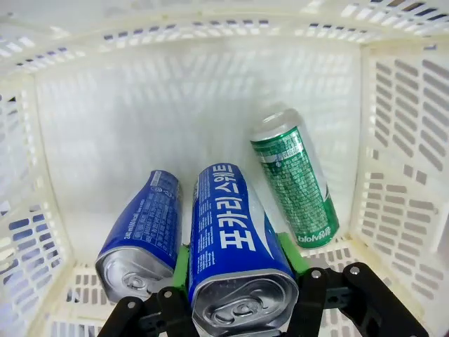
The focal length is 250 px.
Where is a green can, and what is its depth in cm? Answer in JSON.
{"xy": [294, 182], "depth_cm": 21.6}
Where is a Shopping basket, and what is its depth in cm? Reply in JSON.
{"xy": [393, 175], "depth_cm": 21.0}
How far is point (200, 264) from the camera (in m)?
0.105
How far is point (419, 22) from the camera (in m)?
0.104
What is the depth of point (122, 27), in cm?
13.4
